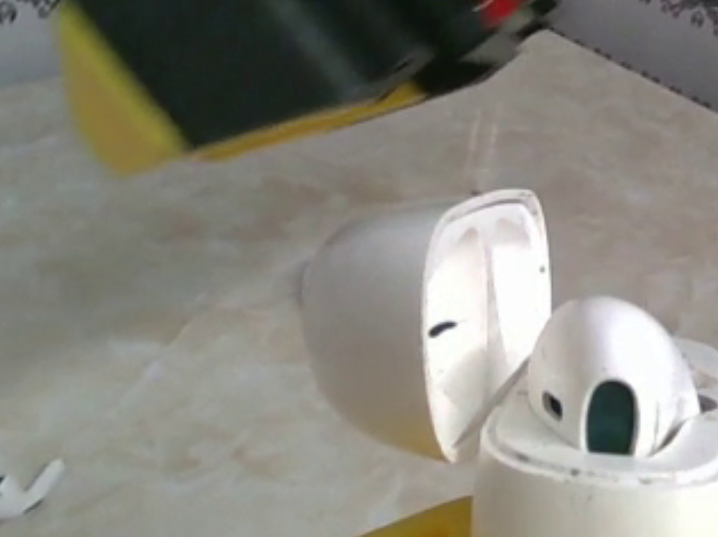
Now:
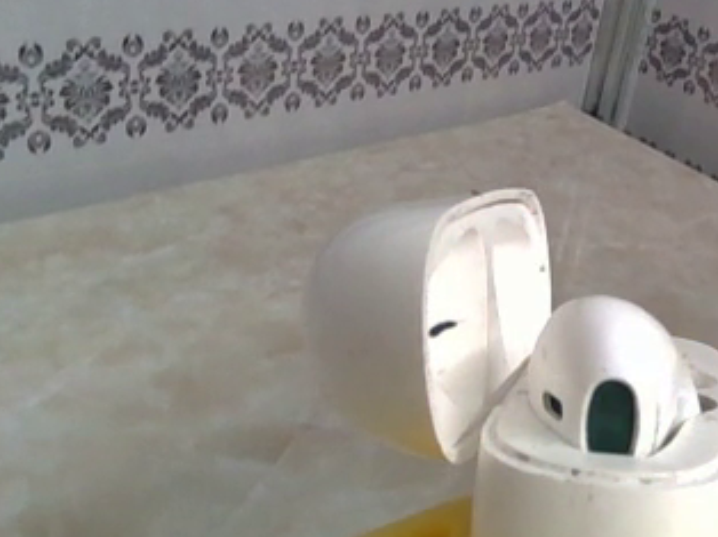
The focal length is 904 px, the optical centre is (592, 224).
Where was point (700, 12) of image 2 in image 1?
out of view
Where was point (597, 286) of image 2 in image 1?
[502, 169]
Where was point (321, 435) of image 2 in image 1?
[218, 315]
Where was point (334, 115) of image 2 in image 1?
hidden
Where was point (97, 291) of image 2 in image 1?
out of view
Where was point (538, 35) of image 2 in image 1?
out of view
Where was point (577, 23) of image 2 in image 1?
out of view
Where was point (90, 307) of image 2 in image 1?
out of view
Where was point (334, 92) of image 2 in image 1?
out of view
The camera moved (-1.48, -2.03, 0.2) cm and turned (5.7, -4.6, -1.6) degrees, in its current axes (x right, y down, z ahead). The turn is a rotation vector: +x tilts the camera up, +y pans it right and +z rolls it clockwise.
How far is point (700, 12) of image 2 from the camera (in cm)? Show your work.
Match in image 1: out of view, so can't triangulate
Depth by eye ≈ 88.2 cm
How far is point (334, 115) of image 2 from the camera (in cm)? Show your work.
Match in image 1: hidden, so can't triangulate
Depth by eye ≈ 71.7 cm
